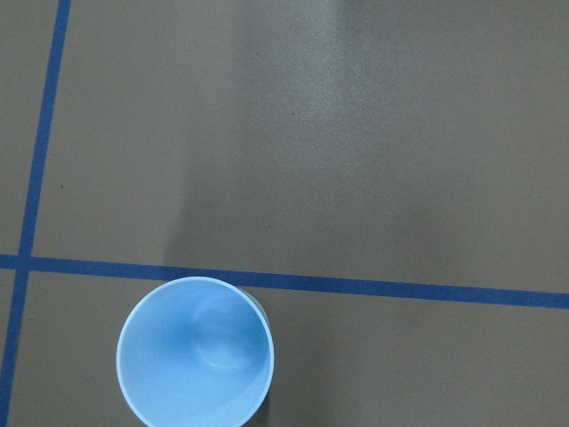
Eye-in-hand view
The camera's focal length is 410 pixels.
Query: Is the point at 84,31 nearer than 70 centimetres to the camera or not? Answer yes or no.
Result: Yes
